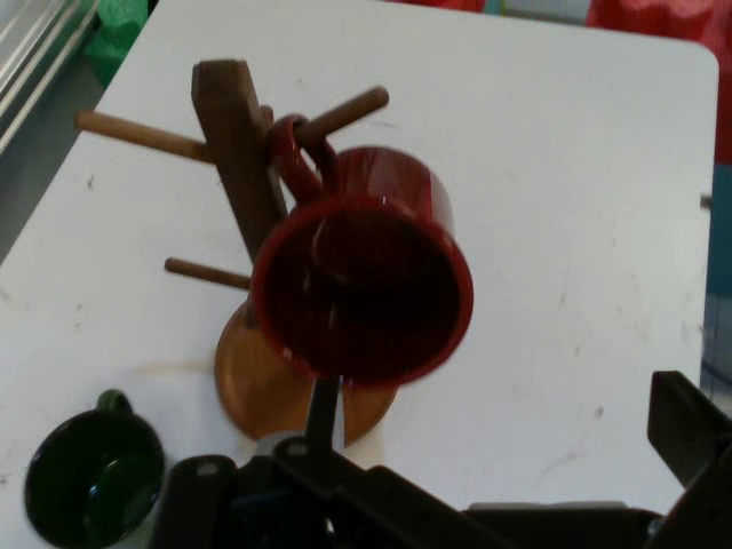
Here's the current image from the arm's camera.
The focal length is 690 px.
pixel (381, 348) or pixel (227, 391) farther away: pixel (227, 391)
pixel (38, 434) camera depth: 0.547 m
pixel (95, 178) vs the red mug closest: the red mug
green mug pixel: (95, 478)
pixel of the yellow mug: can't see any yellow mug
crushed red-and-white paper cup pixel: not in the image
